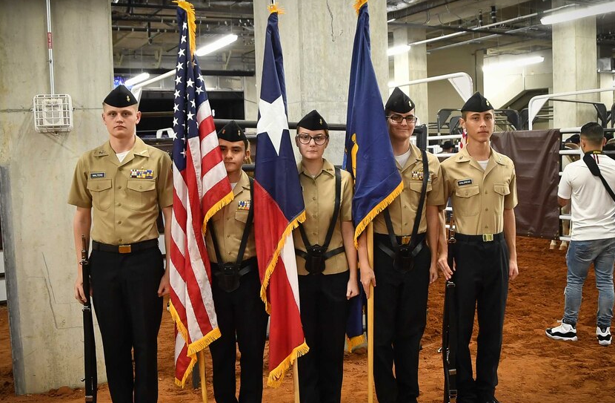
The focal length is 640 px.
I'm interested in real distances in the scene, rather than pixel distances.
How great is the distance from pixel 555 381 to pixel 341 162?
2.58 metres

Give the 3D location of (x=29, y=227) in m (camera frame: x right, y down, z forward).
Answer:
(-2.07, 0.19, 4.79)

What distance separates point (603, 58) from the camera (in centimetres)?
2342

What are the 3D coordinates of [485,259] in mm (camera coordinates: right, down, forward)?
(1079, 350, 3893)

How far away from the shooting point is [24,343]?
4.83 meters

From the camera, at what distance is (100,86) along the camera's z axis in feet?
16.1

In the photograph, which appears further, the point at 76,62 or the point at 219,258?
the point at 76,62

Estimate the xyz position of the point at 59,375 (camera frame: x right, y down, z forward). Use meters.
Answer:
(-1.90, 1.34, 4.91)

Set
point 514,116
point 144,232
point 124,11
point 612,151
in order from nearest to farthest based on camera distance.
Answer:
point 144,232
point 612,151
point 514,116
point 124,11

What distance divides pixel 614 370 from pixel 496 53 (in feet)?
73.3

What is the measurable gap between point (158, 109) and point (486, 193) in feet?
79.7

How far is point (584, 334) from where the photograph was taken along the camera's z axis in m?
6.07

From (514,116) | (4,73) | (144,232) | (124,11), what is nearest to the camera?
(144,232)

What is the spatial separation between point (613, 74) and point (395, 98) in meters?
23.1

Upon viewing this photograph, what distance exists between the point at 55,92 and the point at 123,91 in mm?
1419

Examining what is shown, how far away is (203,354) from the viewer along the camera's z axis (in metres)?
3.70

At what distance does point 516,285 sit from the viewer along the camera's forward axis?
8.38 m

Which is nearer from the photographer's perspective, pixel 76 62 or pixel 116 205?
pixel 116 205

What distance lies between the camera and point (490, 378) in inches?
157

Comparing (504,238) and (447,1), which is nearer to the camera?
(504,238)

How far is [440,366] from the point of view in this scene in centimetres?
520

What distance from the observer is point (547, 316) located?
6802 mm

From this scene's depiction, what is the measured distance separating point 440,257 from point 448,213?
979 centimetres
